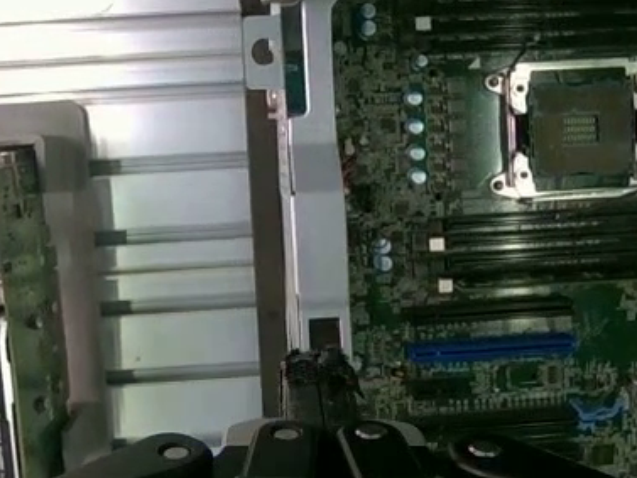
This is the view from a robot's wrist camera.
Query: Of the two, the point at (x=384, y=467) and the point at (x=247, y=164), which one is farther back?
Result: point at (x=247, y=164)
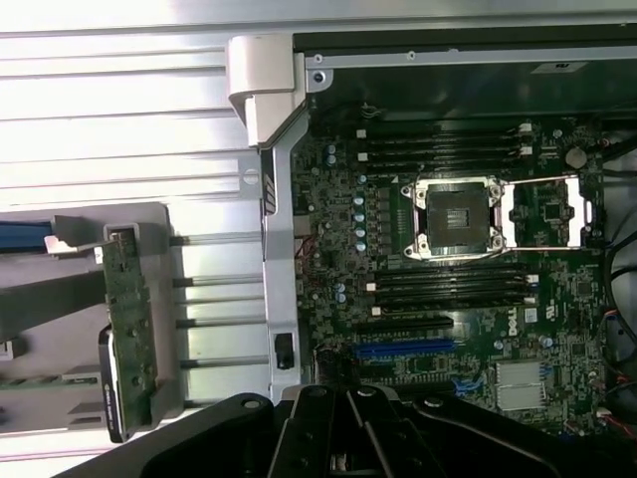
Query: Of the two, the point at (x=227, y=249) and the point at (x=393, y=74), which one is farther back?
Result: point at (x=227, y=249)
